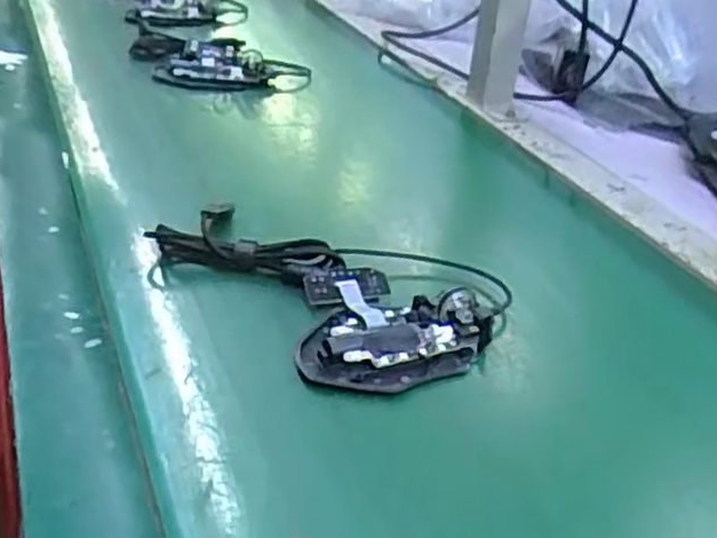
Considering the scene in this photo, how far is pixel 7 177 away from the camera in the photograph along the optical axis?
22.91 inches

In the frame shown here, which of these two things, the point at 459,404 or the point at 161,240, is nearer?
the point at 459,404

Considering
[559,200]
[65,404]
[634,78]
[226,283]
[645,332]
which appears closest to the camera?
[65,404]

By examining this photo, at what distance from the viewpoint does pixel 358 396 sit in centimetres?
41.8

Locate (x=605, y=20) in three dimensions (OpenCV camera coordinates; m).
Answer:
(0.291, -0.293, 0.931)

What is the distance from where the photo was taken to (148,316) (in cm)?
47.0

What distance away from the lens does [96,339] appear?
16.84 inches

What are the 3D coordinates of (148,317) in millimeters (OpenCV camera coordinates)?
(-123, 29, 469)

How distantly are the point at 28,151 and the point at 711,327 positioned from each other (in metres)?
0.526

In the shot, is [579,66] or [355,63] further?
[355,63]

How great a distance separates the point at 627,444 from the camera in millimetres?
604

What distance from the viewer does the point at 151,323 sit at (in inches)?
18.30

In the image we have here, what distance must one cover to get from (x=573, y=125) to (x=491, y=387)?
1.548ft

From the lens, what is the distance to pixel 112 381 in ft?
1.326

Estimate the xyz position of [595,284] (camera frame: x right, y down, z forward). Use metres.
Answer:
(0.212, 0.014, 0.706)

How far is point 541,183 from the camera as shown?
799 mm

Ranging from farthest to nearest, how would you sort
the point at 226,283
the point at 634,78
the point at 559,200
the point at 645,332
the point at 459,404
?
1. the point at 634,78
2. the point at 559,200
3. the point at 645,332
4. the point at 226,283
5. the point at 459,404

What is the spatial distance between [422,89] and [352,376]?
21.65 inches

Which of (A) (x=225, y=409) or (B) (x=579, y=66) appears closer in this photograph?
(A) (x=225, y=409)

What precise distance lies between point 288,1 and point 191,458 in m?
0.964

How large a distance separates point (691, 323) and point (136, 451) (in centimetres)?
39.5

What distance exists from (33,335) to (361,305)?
0.183m

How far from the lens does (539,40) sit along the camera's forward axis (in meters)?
1.041
